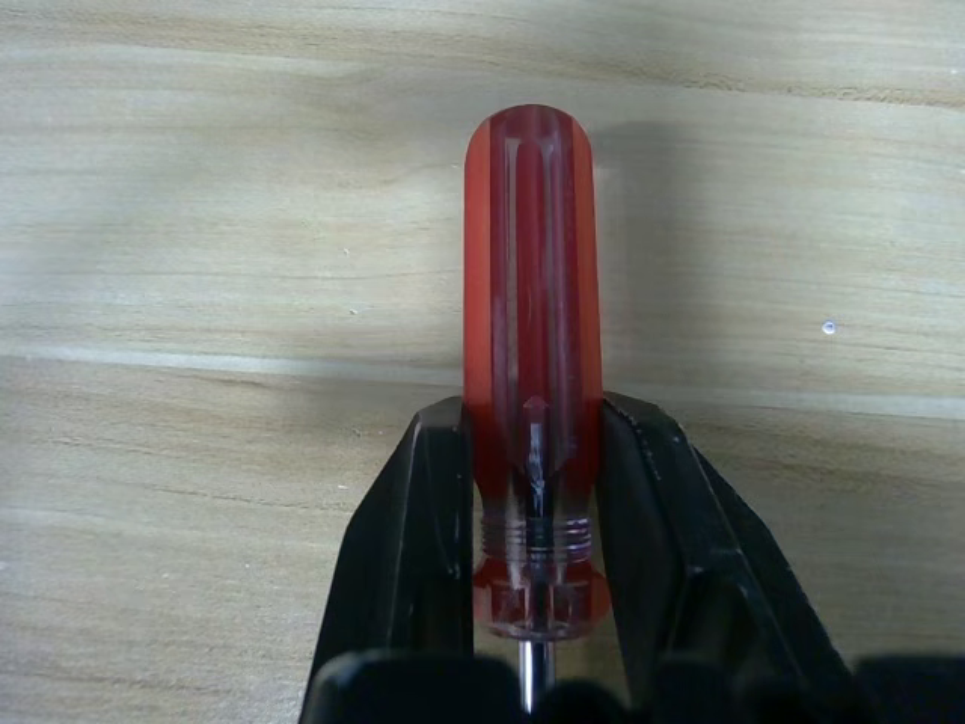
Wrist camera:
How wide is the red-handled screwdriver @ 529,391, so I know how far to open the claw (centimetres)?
approx. 2.1 centimetres
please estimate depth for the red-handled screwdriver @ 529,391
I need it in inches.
approx. 3.5 inches
